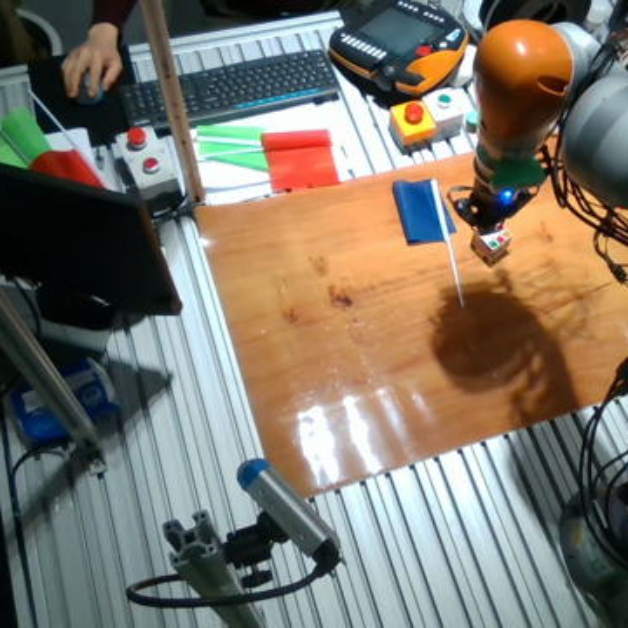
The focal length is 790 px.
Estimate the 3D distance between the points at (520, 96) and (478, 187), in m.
0.262
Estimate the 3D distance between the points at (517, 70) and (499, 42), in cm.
4.3
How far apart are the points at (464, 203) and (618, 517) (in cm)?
54.3
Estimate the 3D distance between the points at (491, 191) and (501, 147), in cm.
12.2
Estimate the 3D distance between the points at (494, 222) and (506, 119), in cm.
32.2
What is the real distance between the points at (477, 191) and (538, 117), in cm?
23.8
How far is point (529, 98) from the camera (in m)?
0.992
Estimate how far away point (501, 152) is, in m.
1.117
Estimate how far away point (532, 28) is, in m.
0.985
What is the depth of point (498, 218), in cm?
132.9
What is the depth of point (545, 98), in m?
0.998
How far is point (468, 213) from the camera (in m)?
1.288
